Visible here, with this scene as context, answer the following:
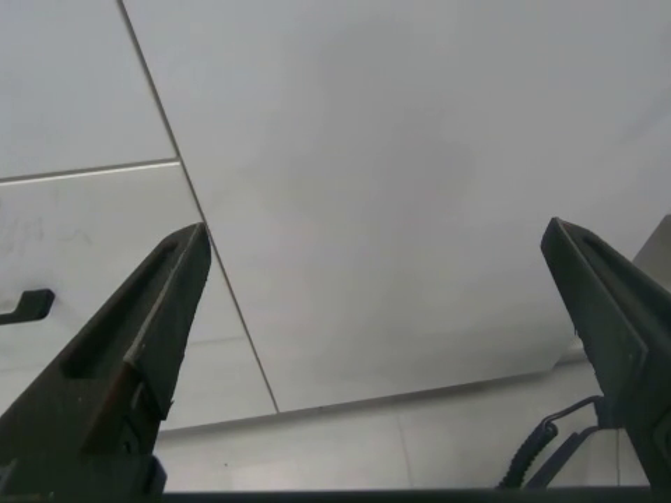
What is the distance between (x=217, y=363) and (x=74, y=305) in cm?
15.7

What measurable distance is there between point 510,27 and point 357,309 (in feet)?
0.878

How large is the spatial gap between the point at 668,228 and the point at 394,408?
544 millimetres

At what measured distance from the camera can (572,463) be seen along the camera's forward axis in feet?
2.154

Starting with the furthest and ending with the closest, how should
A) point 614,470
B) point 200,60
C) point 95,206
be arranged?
1. point 614,470
2. point 95,206
3. point 200,60

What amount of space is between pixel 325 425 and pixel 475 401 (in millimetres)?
239

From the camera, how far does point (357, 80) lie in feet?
0.821

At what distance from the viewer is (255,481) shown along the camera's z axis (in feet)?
2.172

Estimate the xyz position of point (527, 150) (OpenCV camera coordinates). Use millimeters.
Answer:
(129, -68, 307)

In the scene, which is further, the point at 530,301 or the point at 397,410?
the point at 397,410

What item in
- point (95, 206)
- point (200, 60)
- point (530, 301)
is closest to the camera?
point (200, 60)

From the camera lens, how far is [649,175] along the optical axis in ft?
1.135

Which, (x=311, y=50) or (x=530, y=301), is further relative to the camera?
(x=530, y=301)

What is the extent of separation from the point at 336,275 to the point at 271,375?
0.624 feet

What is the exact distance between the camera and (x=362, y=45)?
0.235 meters

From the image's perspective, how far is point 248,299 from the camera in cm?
39.5

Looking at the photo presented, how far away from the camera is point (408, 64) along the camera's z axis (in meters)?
0.247

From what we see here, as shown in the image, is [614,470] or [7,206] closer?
[7,206]

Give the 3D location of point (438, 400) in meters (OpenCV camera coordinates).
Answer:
(0.162, 0.235, 0.722)

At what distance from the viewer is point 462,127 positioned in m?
0.285

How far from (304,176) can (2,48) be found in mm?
163

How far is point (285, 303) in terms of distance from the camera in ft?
1.340

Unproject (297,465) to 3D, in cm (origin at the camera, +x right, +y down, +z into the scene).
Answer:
(-5.6, 31.4, 67.0)
